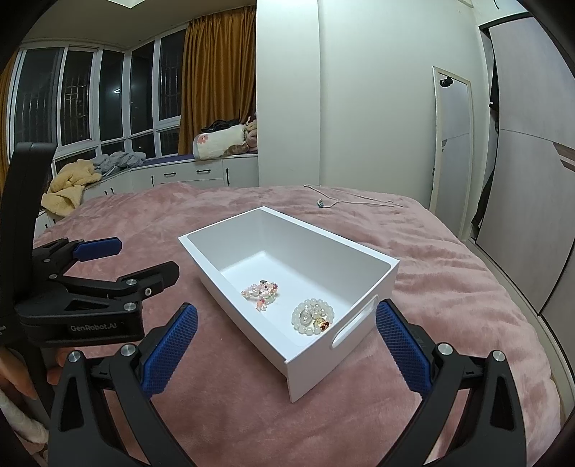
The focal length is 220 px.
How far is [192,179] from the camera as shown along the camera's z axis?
5.674 ft

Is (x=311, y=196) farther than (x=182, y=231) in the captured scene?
Yes

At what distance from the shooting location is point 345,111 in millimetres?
1151

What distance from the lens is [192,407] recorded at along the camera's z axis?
7.05 inches

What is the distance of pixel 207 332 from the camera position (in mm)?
281

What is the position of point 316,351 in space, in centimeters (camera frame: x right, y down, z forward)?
(2.5, 9.8, 17.2)

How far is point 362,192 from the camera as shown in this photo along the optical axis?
78.4cm

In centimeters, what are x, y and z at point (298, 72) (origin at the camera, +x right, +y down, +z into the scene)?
(6.4, -97.5, 102.0)

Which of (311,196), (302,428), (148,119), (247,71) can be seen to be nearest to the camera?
(302,428)

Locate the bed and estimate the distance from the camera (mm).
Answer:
(431, 287), 311 mm

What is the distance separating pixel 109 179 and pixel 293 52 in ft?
5.973

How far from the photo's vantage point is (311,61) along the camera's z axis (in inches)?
38.61

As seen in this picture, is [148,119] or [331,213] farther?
[148,119]

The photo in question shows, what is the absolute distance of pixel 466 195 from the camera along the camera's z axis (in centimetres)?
124.8

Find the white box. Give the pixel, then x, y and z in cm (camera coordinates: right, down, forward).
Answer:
(359, 259), at (9.6, 2.7, 28.0)

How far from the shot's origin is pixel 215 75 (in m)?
1.689

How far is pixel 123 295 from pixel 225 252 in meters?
0.319

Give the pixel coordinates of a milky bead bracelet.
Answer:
(313, 317)

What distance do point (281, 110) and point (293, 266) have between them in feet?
3.601

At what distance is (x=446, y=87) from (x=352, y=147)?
0.932 meters
